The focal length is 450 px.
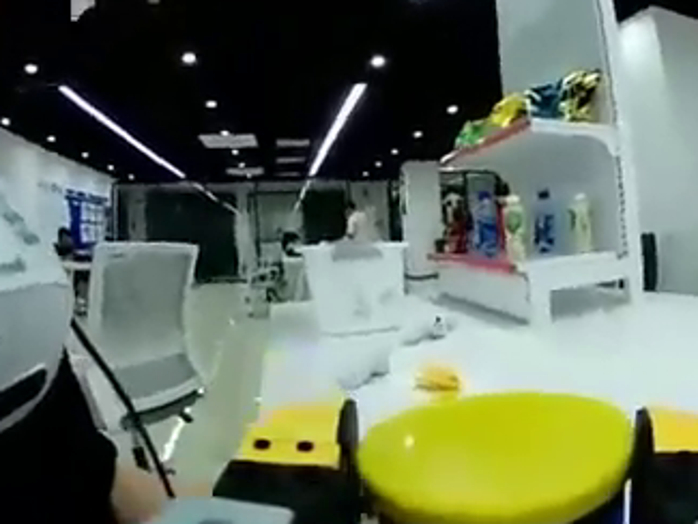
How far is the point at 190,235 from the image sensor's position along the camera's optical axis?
6843mm

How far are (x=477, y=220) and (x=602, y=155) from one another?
1.473ft

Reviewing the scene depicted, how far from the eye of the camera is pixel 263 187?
6654 millimetres

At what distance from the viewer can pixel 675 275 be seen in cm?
229.7

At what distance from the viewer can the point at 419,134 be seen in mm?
6004

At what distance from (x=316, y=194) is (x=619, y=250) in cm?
552.5

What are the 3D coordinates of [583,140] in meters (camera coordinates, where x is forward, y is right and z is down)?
(1.110, 0.647, -0.336)

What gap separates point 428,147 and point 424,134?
19.5 centimetres

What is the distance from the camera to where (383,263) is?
1203 millimetres

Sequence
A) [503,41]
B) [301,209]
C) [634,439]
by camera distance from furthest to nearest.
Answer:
[301,209], [503,41], [634,439]

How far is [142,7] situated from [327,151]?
138.94 inches

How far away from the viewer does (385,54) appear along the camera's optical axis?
4084 millimetres

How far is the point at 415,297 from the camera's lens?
1780mm

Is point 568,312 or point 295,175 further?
point 295,175

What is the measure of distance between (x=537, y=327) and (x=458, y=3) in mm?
3062

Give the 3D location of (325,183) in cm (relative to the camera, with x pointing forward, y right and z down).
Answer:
(645.9, -35.4, -110.0)

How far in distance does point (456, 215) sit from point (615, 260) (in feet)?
2.092

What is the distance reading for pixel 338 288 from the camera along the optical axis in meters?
1.183

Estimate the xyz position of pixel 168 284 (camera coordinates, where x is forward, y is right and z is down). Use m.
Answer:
(1.413, -0.601, 0.091)

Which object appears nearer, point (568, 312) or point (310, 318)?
point (568, 312)

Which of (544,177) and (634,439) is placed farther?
(544,177)

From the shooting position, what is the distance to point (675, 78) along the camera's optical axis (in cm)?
228.8

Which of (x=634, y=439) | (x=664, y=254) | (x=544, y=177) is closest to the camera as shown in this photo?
(x=634, y=439)
